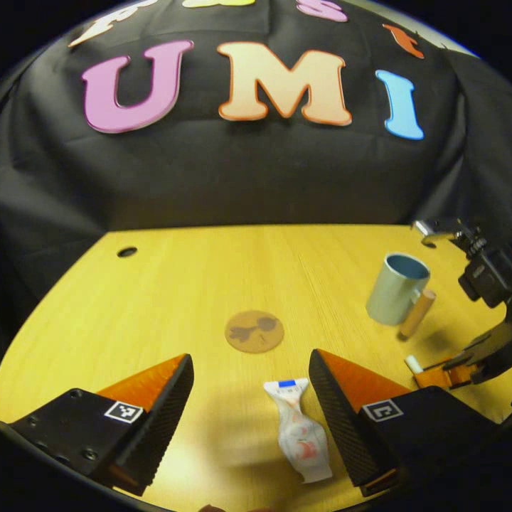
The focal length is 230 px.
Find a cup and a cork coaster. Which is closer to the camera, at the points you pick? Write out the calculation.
Cup: pixel (402, 279), depth ≈ 22.5 cm
Cork coaster: pixel (254, 331), depth ≈ 27.0 cm
Comparison: 22.5 < 27.0
Answer: cup
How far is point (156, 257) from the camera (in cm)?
46.9
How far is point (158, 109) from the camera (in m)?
0.394
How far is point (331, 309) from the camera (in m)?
0.305
